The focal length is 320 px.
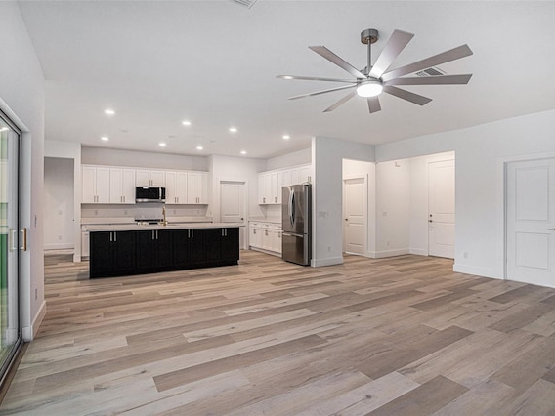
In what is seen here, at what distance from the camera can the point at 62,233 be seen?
8.99 m

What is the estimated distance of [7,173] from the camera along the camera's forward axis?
2.66 metres

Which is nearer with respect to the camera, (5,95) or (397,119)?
(5,95)

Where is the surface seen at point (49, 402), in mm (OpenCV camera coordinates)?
(-1432, 1226, 2040)

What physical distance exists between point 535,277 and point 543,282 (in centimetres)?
12

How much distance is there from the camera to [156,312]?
12.3 feet

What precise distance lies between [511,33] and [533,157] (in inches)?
121

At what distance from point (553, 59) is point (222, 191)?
24.5 feet

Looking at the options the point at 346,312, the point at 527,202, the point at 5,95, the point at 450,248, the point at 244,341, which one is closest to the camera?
the point at 5,95

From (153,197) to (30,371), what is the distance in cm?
616

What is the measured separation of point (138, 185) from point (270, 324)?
6350mm

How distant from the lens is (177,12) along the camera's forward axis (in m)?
2.46

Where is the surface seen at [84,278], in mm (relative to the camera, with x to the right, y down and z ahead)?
(-3274, 1204, 5497)

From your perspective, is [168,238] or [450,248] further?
[450,248]

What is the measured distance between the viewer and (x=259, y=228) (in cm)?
891

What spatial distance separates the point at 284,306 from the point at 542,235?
4.26m

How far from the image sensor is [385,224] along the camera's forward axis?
784cm

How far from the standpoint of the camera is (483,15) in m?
2.40

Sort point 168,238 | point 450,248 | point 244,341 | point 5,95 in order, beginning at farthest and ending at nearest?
point 450,248
point 168,238
point 244,341
point 5,95

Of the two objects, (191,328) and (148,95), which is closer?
(191,328)

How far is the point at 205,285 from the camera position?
5003mm

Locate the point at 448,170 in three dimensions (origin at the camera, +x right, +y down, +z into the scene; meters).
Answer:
(4.16, -0.91, 7.56)

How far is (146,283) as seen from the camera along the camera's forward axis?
5.14 meters
